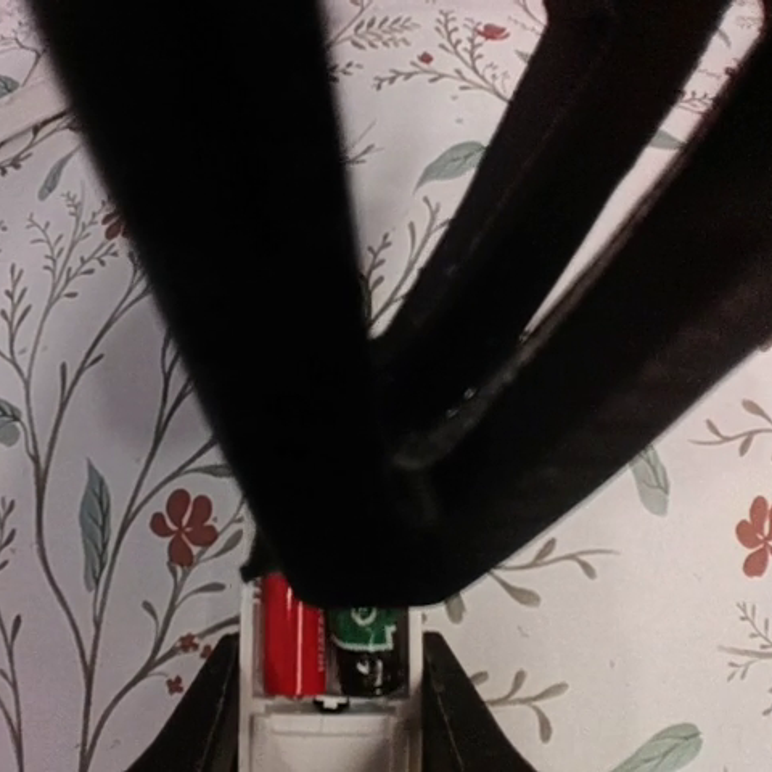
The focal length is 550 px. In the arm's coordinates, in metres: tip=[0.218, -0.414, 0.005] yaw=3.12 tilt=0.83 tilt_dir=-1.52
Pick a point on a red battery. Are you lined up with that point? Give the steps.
Red battery: pixel (295, 626)
Going straight down, the gripper lands at: (332, 653)
Gap right in the image ≈ -0.004 m
Gap up in the image ≈ 0.007 m
Image right, in the arm's axes = (cos(yaw), sin(yaw)) = (cos(3.12), sin(3.12)) = (-1.000, 0.022)
Image up, in the arm's axes = (-sin(yaw), cos(yaw)) = (-0.022, -1.000)
Move = gap right × image right + gap up × image up = -0.004 × (-1.000, 0.022) + 0.007 × (-0.022, -1.000) = (0.004, -0.007) m
Goal = tip + move = (0.218, -0.414) + (0.004, -0.007) = (0.222, -0.421) m
Distance to move = √(0.004² + (-0.007)²) = 0.008 m
Lined up (within 0.02 m)? 0.008 < 0.02, so yes
